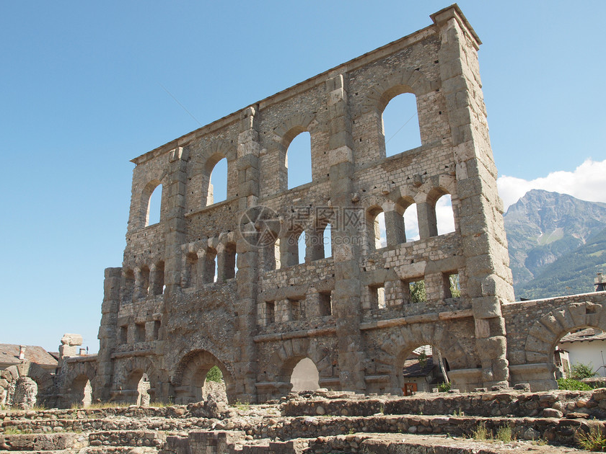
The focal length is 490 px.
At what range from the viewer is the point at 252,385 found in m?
15.1

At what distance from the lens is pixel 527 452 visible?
5314mm

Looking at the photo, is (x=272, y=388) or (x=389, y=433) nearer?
(x=389, y=433)

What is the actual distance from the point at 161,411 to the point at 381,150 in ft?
31.5

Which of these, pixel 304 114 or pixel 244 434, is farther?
pixel 304 114

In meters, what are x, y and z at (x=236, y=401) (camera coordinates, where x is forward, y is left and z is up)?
(15.26, 2.08, -5.45)

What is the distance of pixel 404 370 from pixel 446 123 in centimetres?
1477

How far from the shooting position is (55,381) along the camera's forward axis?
2163 cm

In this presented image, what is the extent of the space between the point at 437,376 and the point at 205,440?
17.5 meters

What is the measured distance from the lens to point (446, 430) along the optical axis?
7.01m

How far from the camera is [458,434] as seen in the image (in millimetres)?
6897

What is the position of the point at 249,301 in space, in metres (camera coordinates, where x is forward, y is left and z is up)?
(15.78, 1.73, -2.41)

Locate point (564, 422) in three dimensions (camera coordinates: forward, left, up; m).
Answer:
(6.13, -3.28, -2.45)

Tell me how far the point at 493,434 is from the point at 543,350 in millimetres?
5156

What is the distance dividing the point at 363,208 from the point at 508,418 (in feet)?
27.2

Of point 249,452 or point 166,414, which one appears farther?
point 166,414

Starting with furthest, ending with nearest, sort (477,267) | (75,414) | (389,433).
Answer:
(75,414), (477,267), (389,433)

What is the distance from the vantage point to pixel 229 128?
19.2 metres

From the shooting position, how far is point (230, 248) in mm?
17641

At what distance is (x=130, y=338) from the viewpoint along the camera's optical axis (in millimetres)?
19363

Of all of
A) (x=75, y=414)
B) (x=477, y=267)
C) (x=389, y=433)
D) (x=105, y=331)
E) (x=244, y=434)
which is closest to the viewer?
(x=389, y=433)

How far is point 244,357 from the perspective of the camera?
1541 centimetres

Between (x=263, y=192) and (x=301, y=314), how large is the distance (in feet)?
14.8
